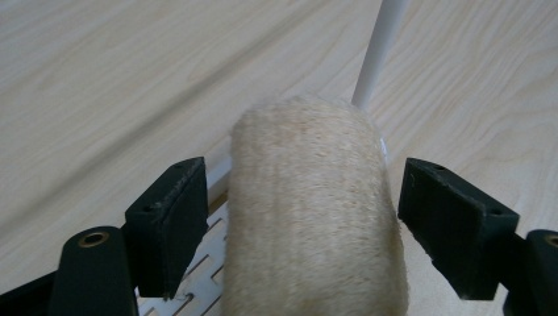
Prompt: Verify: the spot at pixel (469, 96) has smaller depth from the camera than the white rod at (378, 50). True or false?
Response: false

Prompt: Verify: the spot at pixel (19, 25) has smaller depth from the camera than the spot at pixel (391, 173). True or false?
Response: false

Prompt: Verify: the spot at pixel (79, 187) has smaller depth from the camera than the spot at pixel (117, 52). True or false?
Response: true

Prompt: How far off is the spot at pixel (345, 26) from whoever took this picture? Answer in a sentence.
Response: The distance from the camera to the spot at pixel (345, 26) comes out to 20.9cm.

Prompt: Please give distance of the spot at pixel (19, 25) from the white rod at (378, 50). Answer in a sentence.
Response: The distance separating the spot at pixel (19, 25) and the white rod at (378, 50) is roughly 26.3cm.

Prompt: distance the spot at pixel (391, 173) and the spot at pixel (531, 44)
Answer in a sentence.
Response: The actual distance between the spot at pixel (391, 173) and the spot at pixel (531, 44) is close to 15.2cm.

